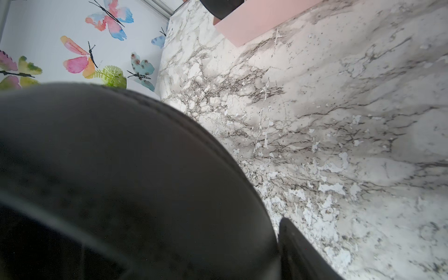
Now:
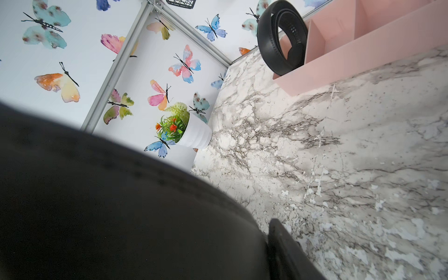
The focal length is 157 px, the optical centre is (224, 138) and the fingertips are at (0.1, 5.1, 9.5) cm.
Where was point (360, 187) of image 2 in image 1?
[300, 133]
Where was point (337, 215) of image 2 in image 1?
[282, 162]
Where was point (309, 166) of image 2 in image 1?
[256, 120]
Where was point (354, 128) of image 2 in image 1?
[296, 74]
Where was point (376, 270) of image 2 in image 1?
[311, 203]
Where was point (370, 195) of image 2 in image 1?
[308, 139]
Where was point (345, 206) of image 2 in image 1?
[288, 153]
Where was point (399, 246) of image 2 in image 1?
[328, 179]
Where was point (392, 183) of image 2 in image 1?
[325, 124]
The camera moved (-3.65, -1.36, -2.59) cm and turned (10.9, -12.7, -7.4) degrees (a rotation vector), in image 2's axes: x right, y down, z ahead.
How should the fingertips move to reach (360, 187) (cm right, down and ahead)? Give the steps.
Same point in image 1: (300, 133)
Lens distortion: small
Without the rotation = (300, 133) rotated by (-10.9, 12.7, 7.4) degrees = (349, 179)
Shift in x = 349 - 360 = -11 px
Pixels from centre = 349 - 224 = 125 px
Depth = (focal length * move right - pixels from centre * move ahead) / shift = (157 * (-3.65) - 125 * (-2.59)) / (-11) = (-573.05 - (-323.75)) / (-11) = -249.3 / (-11) = 22.7 cm
Right of the camera ≈ 19.6 cm
Down from the camera ≈ 6.5 cm
Offset = (right, down, depth) - fingertips = (19.6, 6.5, 22.7) - (0.1, 5.1, 9.5) = (19.5, 1.4, 13.2) cm
Would closing now pinch that exact spot? no
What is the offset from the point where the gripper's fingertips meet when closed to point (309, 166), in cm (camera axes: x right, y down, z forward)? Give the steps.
Same point in image 1: (256, 120)
Lens distortion: small
Without the rotation = (256, 120) rotated by (-10.9, 12.7, 7.4) degrees = (295, 157)
Shift in x = 295 - 309 = -14 px
Pixels from centre = 295 - 224 = 71 px
Depth = (focal length * move right - pixels from centre * move ahead) / shift = (157 * (-3.65) - 71 * (-2.59)) / (-14) = (-573.05 - (-183.89)) / (-14) = -389.16 / (-14) = 27.8 cm
Right of the camera ≈ 14.9 cm
Down from the camera ≈ 4.5 cm
Offset = (right, down, depth) - fingertips = (14.9, 4.5, 27.8) - (0.1, 5.1, 9.5) = (14.8, -0.6, 18.3) cm
Would closing now pinch that exact spot? no
